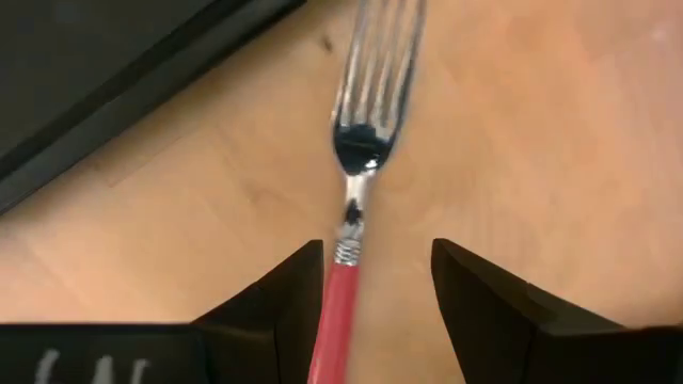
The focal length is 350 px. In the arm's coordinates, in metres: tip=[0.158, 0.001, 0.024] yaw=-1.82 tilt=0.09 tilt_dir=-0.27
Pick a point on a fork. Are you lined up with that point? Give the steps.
Fork: at (367, 101)
Where the gripper would land: (369, 224)
Error right in the picture ≈ -0.002 m
Error up in the picture ≈ 0.047 m
Picture right, in the arm's axes = (cos(yaw), sin(yaw)) = (cos(-1.82), sin(-1.82)) = (-0.247, -0.969)
Picture up, in the arm's axes = (-sin(yaw), cos(yaw)) = (0.969, -0.247)
Move = error right × picture right + error up × picture up = -0.002 × (-0.247, -0.969) + 0.047 × (0.969, -0.247) = (0.046, -0.010) m
New position = tip + move = (0.158, 0.001) + (0.046, -0.010) = (0.204, -0.009) m
Length of the move = √(0.046² + (-0.010)²) = 0.047 m
Lined up (within 0.02 m)? 0.047 ≥ 0.02, so no
